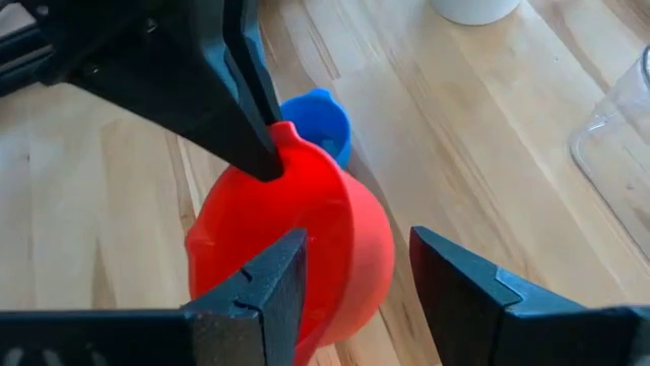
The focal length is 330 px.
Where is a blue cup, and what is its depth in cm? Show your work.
Pixel: (312, 110)
Edge pixels: (298, 96), (350, 152)
Size in pixels = sqrt((350 - 298)^2 + (152 - 96)^2) = 76 px
Physical size: about 6.9 cm
Depth = focal length * physical size / size in pixels = 330 * 6.9 / 76 = 30.0 cm
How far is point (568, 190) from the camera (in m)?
0.278
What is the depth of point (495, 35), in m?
0.336
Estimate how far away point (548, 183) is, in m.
0.283
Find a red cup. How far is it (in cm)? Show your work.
Pixel: (317, 199)
Edge pixels: (213, 187), (370, 316)
Size in pixels = sqrt((370 - 213)^2 + (316 - 187)^2) = 203 px
Physical size: about 8.4 cm
Depth = focal length * physical size / size in pixels = 330 * 8.4 / 203 = 13.7 cm
